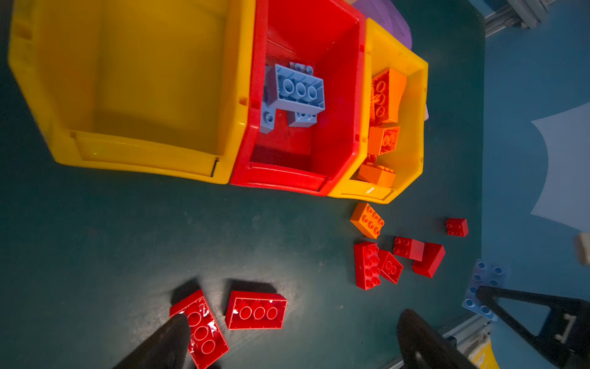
What is the distance between the small red brick at (x=457, y=228) and the red bin at (x=284, y=178), measured point to point? No need to be exact. 43 centimeters
What's the span of the loose orange brick at (x=367, y=220) along its longest direction? No need to be exact. 5 centimeters
What's the camera depth reading for the loose orange brick at (x=367, y=220)? No need to be exact. 31 centimeters
